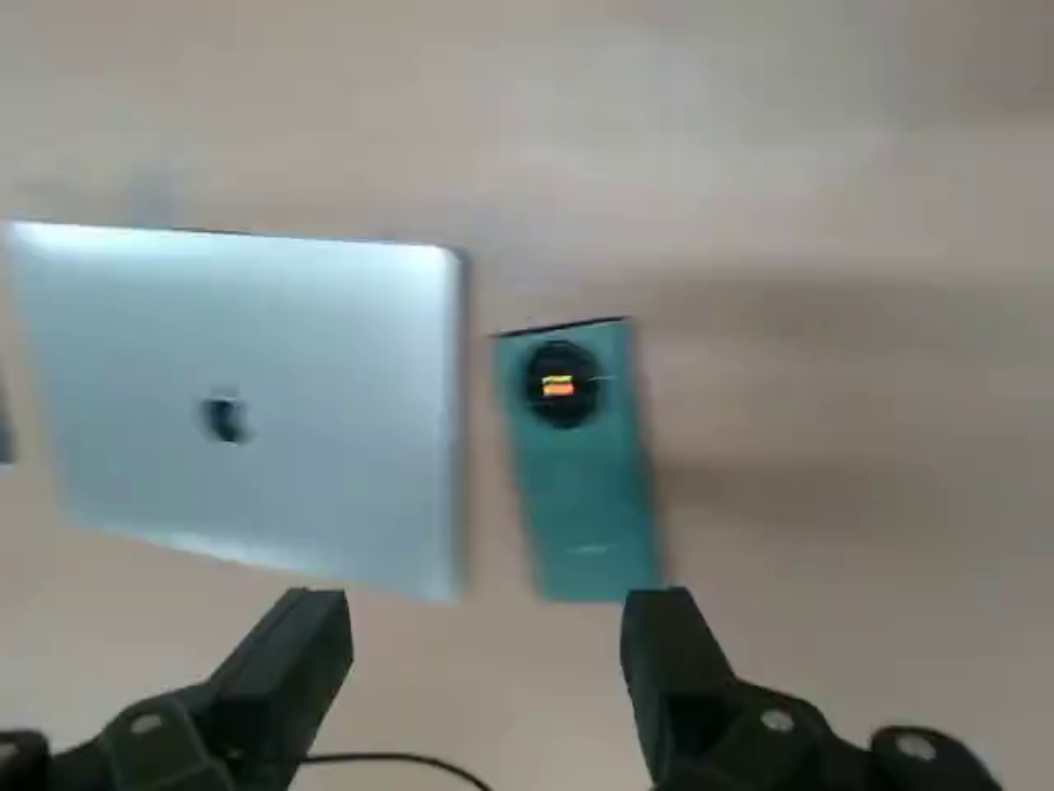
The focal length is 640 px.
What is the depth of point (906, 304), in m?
0.28
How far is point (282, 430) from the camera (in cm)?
38.3
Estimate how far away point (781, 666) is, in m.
0.35
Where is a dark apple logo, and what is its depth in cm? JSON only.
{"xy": [221, 411], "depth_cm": 39.1}
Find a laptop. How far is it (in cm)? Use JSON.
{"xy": [251, 394], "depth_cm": 38.1}
